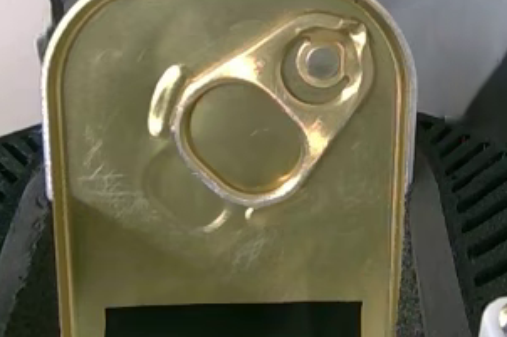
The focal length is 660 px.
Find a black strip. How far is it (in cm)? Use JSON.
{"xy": [292, 327], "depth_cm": 10.0}
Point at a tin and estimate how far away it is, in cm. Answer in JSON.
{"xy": [229, 109], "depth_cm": 9.7}
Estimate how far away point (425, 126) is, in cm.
11.2
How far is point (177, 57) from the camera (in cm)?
9.6
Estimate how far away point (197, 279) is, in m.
0.099
